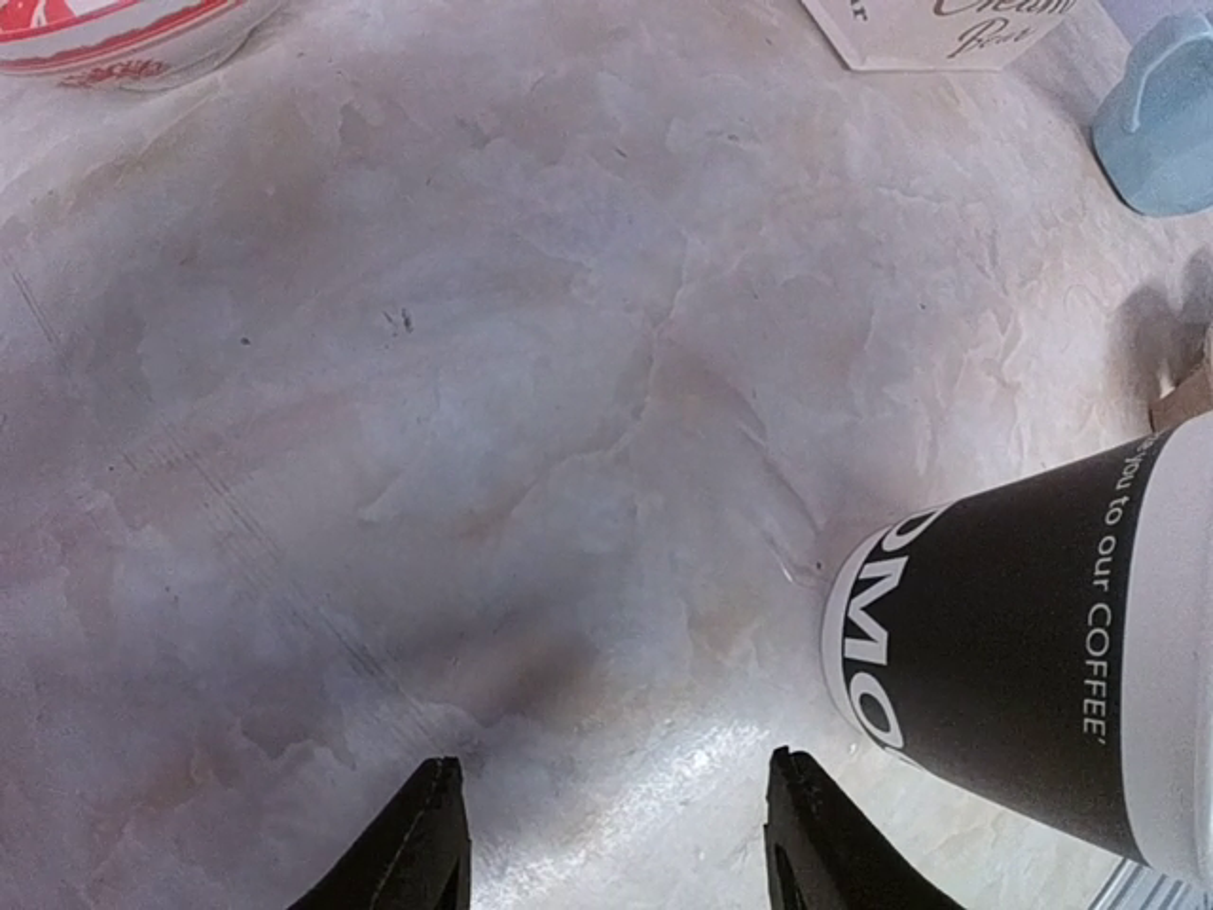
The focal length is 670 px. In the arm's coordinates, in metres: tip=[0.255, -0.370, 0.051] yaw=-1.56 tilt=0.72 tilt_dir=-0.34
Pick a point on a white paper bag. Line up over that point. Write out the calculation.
White paper bag: at (874, 33)
Spot straight below the gripper: (557, 734)
Gap right in the picture ≈ 0.102 m
Gap up in the picture ≈ 0.207 m
Picture right, in the arm's axes = (cos(yaw), sin(yaw)) = (cos(-1.56), sin(-1.56)) = (0.011, -1.000)
Picture up, in the arm's axes = (-sin(yaw), cos(yaw)) = (1.000, 0.011)
Move = gap right · picture right + gap up · picture up = 0.102 · (0.011, -1.000) + 0.207 · (1.000, 0.011) = (0.208, -0.100) m
Goal = tip + move = (0.255, -0.370) + (0.208, -0.100) = (0.463, -0.470) m
Distance to move = √(0.208² + (-0.100)²) = 0.231 m
Lined up before moving (within 0.02 m)? 0.231 ≥ 0.02, so no
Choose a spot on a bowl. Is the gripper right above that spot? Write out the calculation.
Bowl: at (154, 46)
Spot straight below the gripper: (557, 734)
Gap right in the picture ≈ -0.095 m
Gap up in the picture ≈ 0.134 m
Picture right, in the arm's axes = (cos(yaw), sin(yaw)) = (cos(-1.56), sin(-1.56)) = (0.011, -1.000)
Picture up, in the arm's axes = (-sin(yaw), cos(yaw)) = (1.000, 0.011)
Move = gap right · picture right + gap up · picture up = -0.095 · (0.011, -1.000) + 0.134 · (1.000, 0.011) = (0.133, 0.096) m
Goal = tip + move = (0.255, -0.370) + (0.133, 0.096) = (0.388, -0.274) m
Distance to move = √(0.133² + 0.096²) = 0.164 m
Lined up (within 0.02 m)? 0.164 ≥ 0.02, so no
